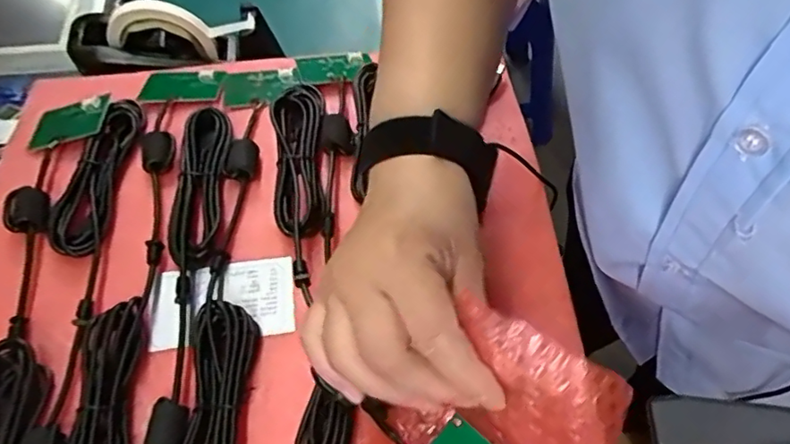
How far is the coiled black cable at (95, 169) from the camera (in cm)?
44.7
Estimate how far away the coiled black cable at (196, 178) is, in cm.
43.8
